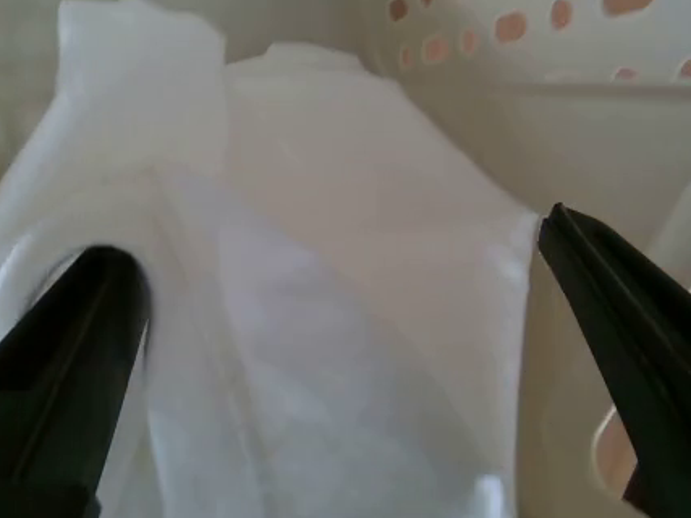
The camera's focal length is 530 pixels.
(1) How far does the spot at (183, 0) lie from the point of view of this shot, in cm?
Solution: 36.2cm.
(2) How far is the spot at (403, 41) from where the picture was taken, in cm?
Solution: 35.4cm.
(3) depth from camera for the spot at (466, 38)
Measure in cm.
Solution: 30.6cm.
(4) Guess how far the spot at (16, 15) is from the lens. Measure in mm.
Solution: 336mm.
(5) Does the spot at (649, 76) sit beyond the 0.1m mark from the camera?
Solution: Yes.
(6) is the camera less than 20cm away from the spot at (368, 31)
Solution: No.
